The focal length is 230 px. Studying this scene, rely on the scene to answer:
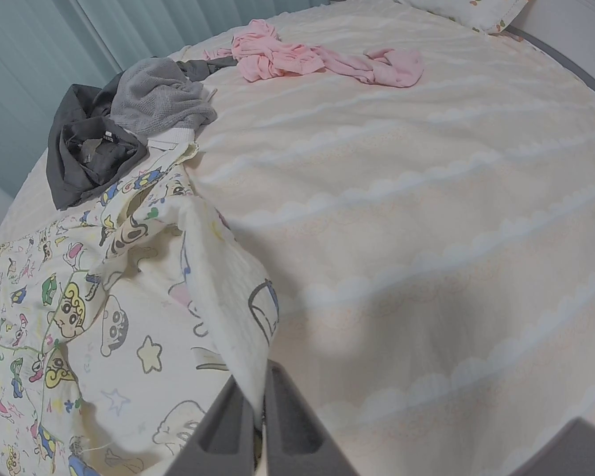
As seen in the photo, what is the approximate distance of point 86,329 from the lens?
5.10 inches

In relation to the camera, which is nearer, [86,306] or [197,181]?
[86,306]

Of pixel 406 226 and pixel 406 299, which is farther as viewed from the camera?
pixel 406 226

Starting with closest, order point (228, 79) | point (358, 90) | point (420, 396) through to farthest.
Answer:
point (420, 396), point (358, 90), point (228, 79)

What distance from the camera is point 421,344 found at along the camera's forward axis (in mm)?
128

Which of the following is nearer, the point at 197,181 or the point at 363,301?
the point at 363,301

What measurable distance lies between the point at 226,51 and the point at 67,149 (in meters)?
0.489

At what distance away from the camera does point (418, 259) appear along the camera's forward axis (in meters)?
0.158

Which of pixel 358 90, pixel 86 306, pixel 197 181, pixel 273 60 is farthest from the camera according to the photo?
pixel 273 60

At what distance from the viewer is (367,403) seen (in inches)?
4.51

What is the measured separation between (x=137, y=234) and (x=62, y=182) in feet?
0.952

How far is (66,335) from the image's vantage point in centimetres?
12.1

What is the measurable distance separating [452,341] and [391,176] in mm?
140

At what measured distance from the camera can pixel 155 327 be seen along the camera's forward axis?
13.2 centimetres

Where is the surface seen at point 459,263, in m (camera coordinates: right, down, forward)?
(0.118, 0.017, 0.152)

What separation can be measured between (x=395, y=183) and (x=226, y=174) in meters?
0.163

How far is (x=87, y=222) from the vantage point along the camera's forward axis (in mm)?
223

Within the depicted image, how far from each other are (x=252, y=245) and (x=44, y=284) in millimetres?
270

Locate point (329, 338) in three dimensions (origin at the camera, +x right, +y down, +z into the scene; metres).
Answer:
(0.022, 0.063, 0.138)

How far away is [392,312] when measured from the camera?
14.2 centimetres

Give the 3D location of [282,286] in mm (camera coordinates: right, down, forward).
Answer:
(-10, 34, 162)

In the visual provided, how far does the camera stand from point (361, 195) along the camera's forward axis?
0.636 ft

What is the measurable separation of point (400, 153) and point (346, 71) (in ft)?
0.677
